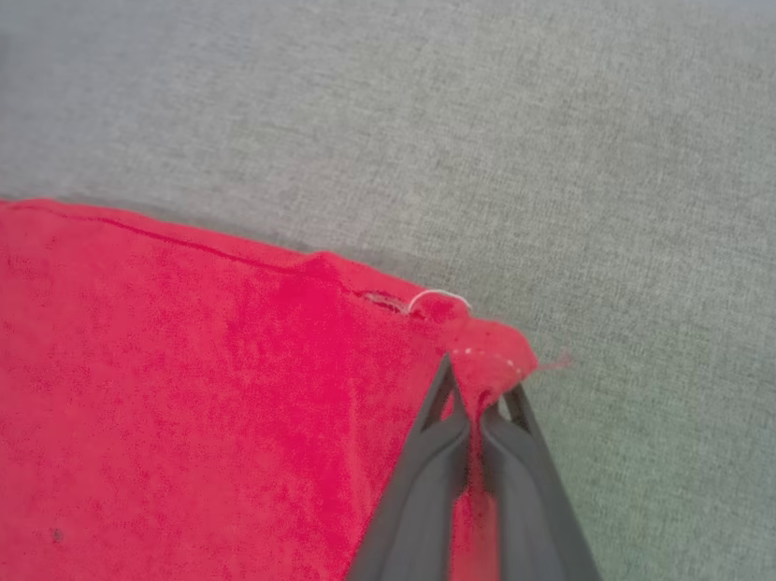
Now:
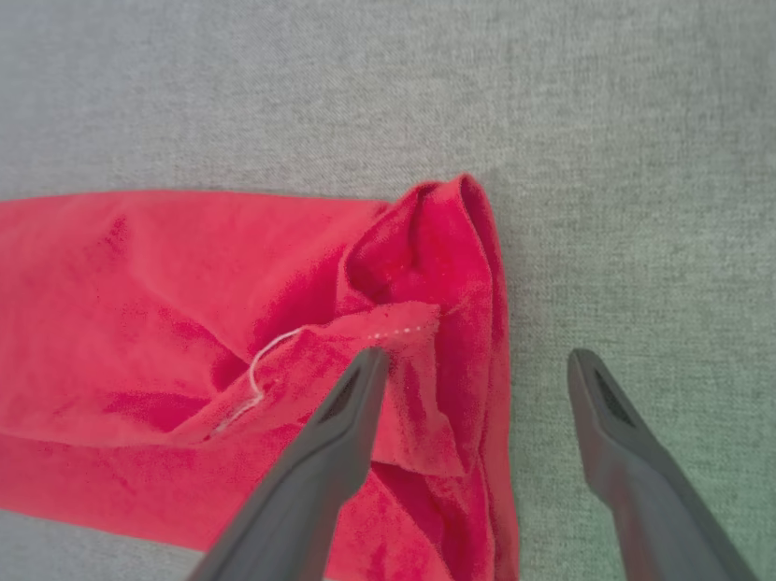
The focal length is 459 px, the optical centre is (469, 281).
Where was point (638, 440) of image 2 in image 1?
on the gripper
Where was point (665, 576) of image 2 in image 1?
on the gripper
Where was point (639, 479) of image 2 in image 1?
on the gripper
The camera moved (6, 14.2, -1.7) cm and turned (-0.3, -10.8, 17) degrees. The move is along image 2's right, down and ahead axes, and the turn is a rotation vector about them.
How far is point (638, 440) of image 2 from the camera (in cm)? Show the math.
In image 1: it moves with the camera, so can't triangulate
Estimated depth ≈ 8.5 cm
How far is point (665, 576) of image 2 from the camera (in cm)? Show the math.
In image 1: it moves with the camera, so can't triangulate
Estimated depth ≈ 6.3 cm
